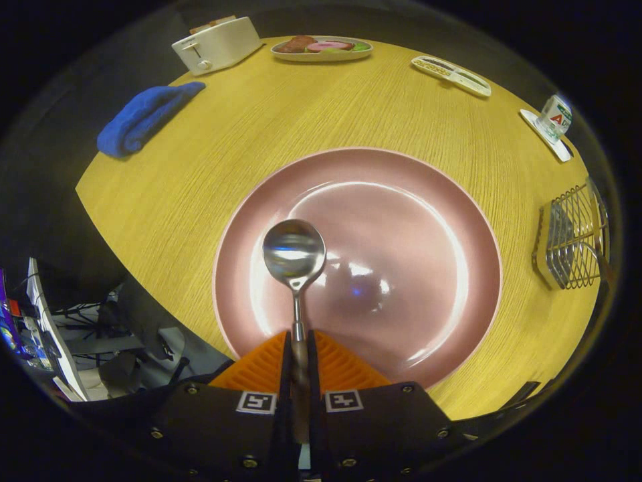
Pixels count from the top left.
The segment joining the wooden table at x=283, y=114 and the spot at x=172, y=282 has a length of 23 cm.
The depth at the metal spoon at x=294, y=258 is 14 cm.
From the lens, the wooden table at x=283, y=114 is about 20 cm away.
A string stretched from the metal spoon at x=294, y=258 to the pink plate at x=403, y=201 would measure 9 cm.
Between the spot at x=396, y=153 and the spot at x=203, y=144, the one closer to the camera is the spot at x=396, y=153.
The pink plate at x=403, y=201 appears at a camera distance of 15 cm.
